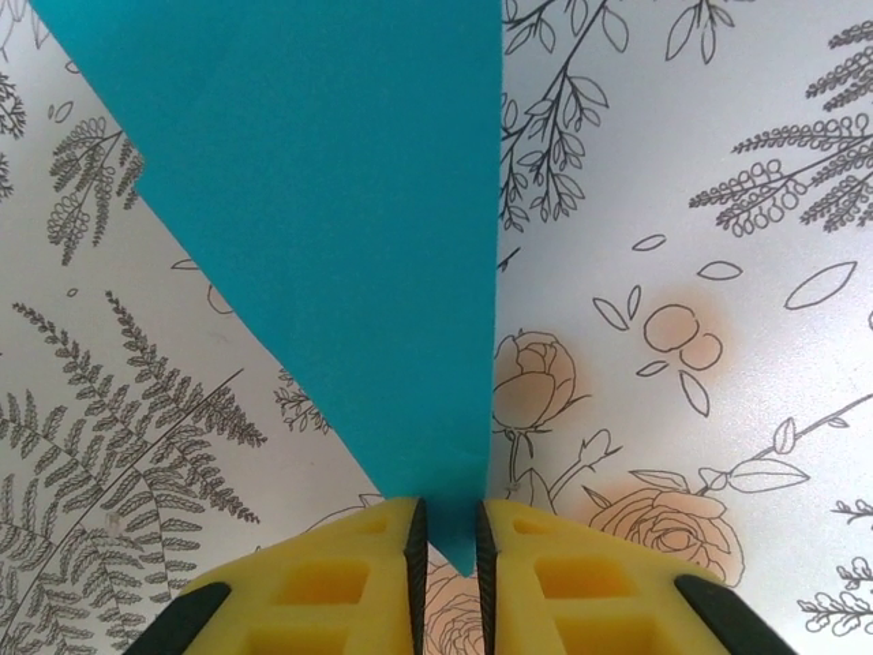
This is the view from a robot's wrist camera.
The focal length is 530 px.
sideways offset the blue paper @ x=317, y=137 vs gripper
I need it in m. left by 0.026 m
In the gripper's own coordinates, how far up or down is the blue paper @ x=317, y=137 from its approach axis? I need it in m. up by 0.060 m
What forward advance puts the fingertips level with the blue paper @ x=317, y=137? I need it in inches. ~1.6 in
